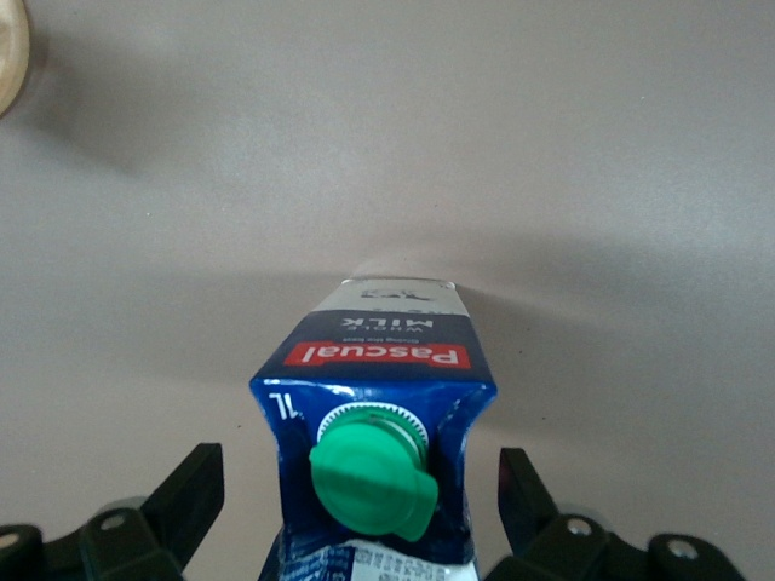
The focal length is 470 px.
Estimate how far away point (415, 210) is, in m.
0.31
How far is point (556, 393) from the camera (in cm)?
32.5
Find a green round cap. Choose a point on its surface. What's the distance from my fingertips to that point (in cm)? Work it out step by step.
Where the fingertips would meet: at (361, 473), depth ~ 16.4 cm
Green round cap: at (369, 470), depth ~ 12.2 cm
Ahead = object depth - fingertip depth = 12.2 - 16.4 = -4.2 cm
Right of the fingertips ~ 0.5 cm
Down from the fingertips ~ -1.7 cm
Straight-line distance = sqrt(ahead**2 + right**2 + down**2) = sqrt((-4.2)**2 + 0.5**2 + (-1.7)**2) = 4.6 cm
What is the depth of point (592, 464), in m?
0.33
